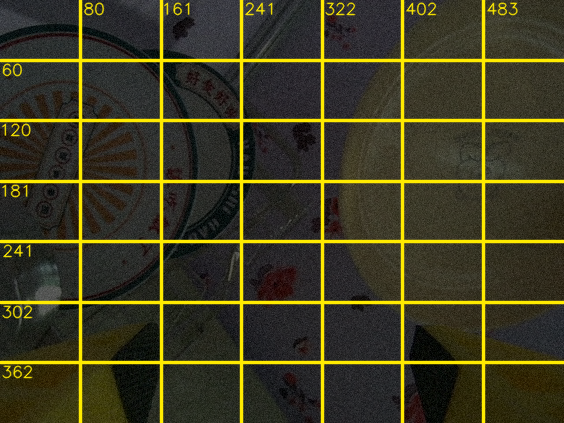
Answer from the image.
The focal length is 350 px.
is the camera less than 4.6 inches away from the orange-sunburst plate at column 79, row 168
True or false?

False

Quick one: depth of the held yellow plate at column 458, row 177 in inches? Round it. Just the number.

8

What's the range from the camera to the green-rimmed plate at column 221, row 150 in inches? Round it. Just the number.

12

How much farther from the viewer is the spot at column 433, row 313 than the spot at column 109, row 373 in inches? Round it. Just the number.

6

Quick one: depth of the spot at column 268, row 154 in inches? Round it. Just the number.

28

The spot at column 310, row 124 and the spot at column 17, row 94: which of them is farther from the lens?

spot at column 310, row 124

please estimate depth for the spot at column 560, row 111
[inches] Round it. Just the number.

8

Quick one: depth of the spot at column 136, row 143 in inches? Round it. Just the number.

9

